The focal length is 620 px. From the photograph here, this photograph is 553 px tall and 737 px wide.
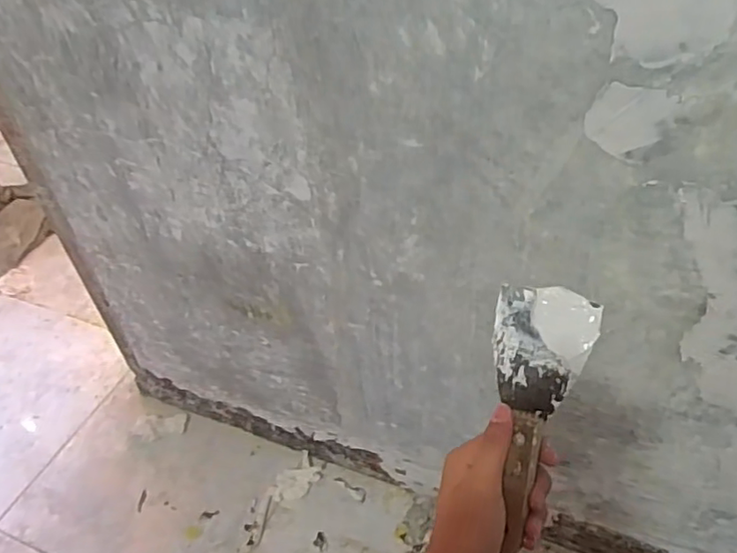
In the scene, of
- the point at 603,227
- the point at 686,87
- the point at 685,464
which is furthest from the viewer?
the point at 685,464

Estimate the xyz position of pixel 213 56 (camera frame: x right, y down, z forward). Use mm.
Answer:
(-135, -191, 561)

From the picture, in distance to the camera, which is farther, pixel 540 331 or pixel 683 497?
pixel 683 497

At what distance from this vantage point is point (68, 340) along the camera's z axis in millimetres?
1285

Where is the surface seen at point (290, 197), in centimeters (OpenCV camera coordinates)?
(-7.8, -8.0, 64.1)

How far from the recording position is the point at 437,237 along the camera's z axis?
1.941ft

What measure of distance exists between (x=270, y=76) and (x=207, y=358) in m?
0.533

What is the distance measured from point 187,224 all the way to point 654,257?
510mm

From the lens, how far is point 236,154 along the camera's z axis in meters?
0.631

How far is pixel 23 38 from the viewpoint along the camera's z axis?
649 millimetres

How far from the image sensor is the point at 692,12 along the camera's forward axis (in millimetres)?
381

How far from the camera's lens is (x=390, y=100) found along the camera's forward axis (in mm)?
513

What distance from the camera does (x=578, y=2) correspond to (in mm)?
405

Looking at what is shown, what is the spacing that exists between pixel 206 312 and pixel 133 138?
0.275 metres

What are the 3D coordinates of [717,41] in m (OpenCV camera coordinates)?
(0.218, -0.147, 0.385)

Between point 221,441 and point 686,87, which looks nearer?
point 686,87

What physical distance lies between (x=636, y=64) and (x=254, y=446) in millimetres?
848

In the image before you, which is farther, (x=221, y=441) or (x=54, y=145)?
(x=221, y=441)

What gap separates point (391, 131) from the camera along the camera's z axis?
534 mm

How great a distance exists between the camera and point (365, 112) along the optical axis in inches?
20.91

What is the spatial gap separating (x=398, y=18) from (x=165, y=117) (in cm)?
28.6

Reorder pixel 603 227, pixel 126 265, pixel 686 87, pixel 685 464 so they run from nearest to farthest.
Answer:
pixel 686 87, pixel 603 227, pixel 685 464, pixel 126 265

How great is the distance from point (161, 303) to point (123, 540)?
38.2cm
